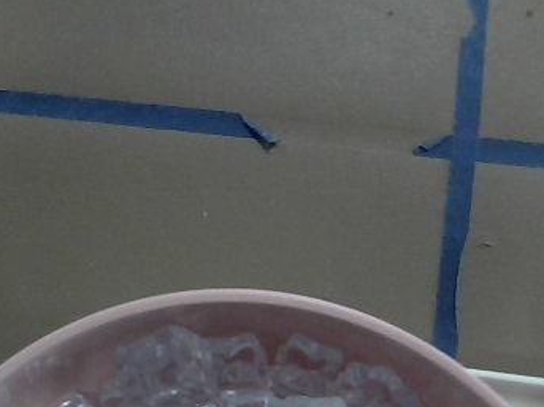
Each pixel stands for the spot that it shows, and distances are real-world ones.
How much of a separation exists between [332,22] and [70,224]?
13.4 centimetres

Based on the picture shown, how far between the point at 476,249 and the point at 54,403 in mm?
171

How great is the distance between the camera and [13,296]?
0.935ft

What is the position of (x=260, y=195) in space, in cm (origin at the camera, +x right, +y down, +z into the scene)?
(-0.5, -0.3, 29.4)

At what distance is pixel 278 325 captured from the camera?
22.6 centimetres

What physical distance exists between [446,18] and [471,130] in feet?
0.155

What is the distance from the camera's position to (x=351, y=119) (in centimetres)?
29.9

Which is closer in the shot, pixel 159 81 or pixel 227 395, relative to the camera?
pixel 227 395

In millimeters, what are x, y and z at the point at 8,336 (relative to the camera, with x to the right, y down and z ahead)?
(-104, 53, 283)

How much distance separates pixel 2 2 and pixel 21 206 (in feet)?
0.280

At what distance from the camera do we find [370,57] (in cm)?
30.2

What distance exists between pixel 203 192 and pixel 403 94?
0.295ft

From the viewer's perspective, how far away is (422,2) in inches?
12.03

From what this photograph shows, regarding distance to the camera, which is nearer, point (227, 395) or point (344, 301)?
point (227, 395)

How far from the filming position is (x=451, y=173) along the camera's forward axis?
0.298 meters

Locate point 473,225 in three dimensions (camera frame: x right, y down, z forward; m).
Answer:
(0.080, 0.009, 0.297)

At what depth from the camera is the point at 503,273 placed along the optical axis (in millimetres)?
295

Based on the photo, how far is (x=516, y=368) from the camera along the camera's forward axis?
29.1 centimetres

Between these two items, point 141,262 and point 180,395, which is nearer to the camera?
point 180,395

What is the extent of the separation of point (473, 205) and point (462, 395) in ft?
0.325

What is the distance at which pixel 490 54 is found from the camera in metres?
0.304
